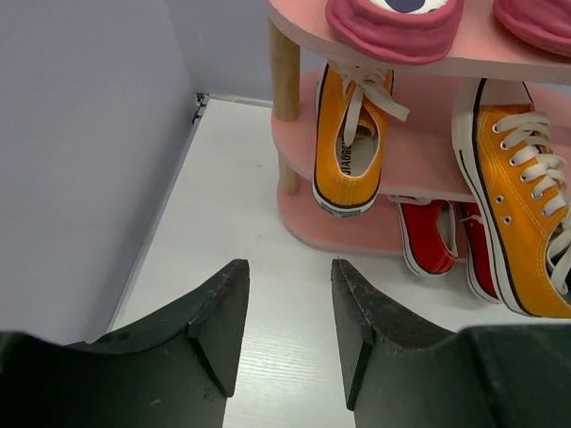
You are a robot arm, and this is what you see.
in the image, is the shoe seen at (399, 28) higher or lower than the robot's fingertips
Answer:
higher
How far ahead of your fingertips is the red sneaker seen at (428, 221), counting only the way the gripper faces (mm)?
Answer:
~241 mm
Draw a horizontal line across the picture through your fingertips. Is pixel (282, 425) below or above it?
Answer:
below
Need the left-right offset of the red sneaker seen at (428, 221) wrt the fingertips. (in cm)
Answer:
right: 17.8 cm
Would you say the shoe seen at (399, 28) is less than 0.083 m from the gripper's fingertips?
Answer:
no
